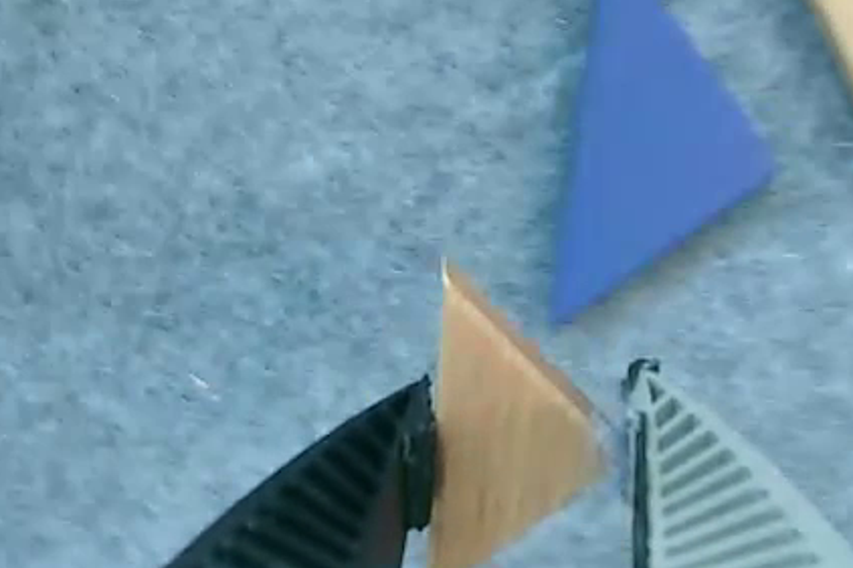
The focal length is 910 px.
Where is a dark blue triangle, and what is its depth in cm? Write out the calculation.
Location: (668, 150)
Edge pixels: (575, 134), (771, 160)
Apparent size = √((771 − 575)² + (160 − 134)²) = 198 px
Actual size ≈ 3.2 cm
Depth = focal length × actual size / apparent size = 910 × 3.2 / 198 = 14.7 cm
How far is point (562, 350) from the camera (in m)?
0.17
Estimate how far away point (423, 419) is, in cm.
12.2
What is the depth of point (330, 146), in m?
0.16
